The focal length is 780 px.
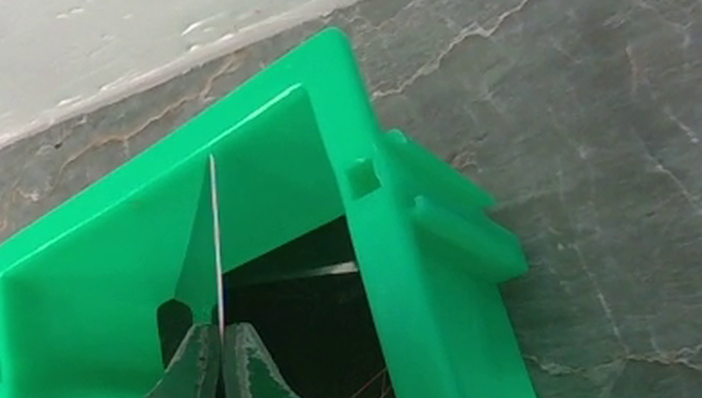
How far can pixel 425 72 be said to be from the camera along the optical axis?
9.47 inches

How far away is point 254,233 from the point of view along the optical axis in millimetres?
207

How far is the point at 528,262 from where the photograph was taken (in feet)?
0.683

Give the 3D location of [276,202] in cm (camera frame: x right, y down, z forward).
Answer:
(-1.9, 0.1, 19.6)

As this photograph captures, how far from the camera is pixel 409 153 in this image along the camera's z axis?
0.514 ft

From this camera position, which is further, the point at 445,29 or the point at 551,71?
the point at 445,29

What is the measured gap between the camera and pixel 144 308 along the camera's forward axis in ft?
0.711

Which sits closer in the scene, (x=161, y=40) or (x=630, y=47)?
(x=630, y=47)

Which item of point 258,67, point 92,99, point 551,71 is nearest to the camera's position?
point 551,71

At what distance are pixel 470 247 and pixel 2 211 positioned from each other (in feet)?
0.793

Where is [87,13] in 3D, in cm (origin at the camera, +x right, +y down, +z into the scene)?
(-9.2, -6.5, 26.5)

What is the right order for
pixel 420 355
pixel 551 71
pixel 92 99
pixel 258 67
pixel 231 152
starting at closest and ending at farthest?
pixel 420 355 < pixel 231 152 < pixel 551 71 < pixel 258 67 < pixel 92 99

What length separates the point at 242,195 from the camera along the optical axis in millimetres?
189

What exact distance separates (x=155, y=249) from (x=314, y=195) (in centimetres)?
4.4

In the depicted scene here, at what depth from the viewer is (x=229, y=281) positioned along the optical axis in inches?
8.69

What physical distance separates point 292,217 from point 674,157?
0.303ft

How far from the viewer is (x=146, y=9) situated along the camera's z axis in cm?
26.6

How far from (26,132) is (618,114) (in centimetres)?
25.1

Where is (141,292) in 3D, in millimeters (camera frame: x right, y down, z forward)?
(-59, 26, 211)

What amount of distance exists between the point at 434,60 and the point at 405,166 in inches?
3.79

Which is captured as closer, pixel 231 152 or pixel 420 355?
pixel 420 355

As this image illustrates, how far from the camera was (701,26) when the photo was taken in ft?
0.671
